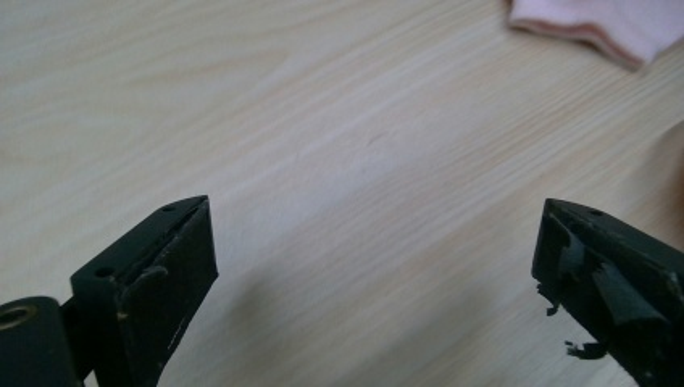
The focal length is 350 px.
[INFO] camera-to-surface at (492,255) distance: 4.6 inches.
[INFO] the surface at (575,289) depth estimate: 3.0 inches.
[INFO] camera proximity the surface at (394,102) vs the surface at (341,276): The surface at (341,276).
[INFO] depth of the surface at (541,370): 4.1 inches.
